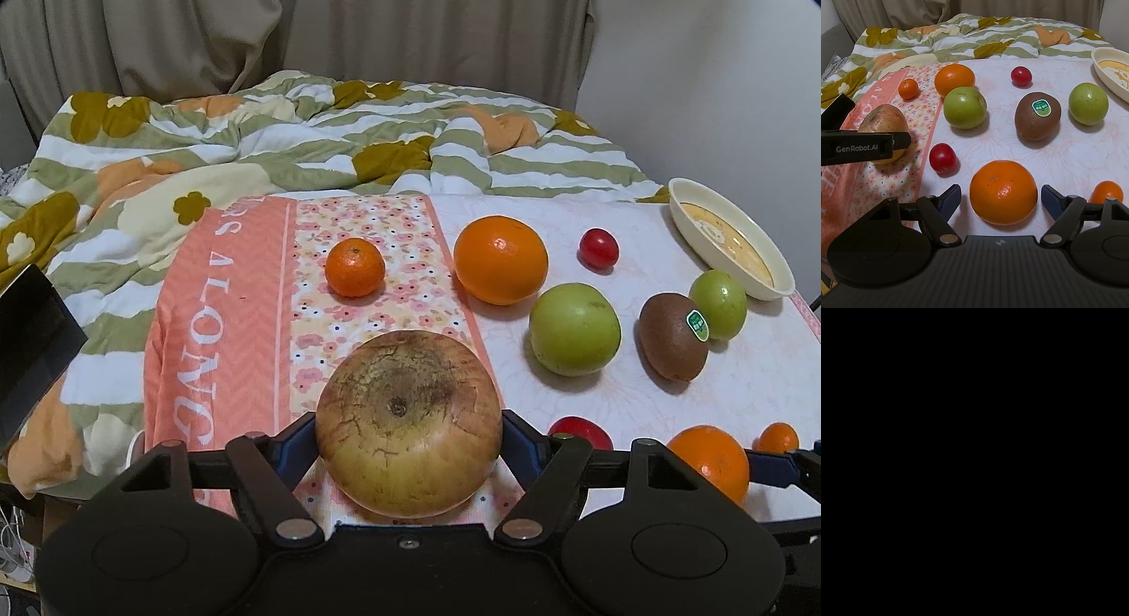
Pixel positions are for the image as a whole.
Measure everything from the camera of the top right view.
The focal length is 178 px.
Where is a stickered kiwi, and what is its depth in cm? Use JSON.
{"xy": [1037, 116], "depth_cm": 18.0}
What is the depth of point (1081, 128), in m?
0.214
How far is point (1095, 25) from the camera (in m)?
1.008
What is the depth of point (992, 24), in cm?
93.9
